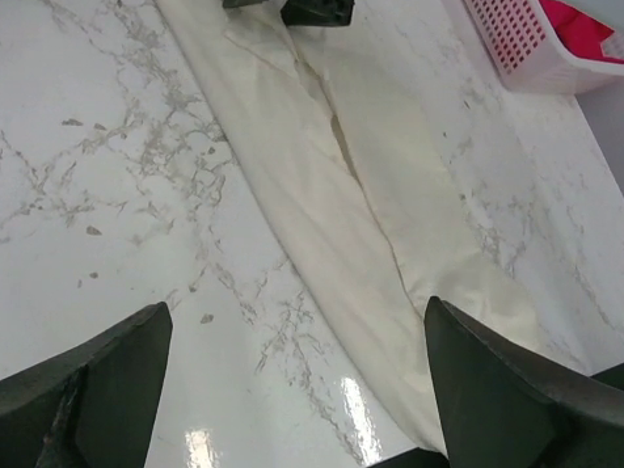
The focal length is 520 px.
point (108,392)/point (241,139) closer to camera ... Point (108,392).
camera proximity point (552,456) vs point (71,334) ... Point (552,456).
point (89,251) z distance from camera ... 361 mm.
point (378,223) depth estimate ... 508 mm.
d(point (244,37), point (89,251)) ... 274 mm.
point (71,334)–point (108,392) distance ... 264 mm.
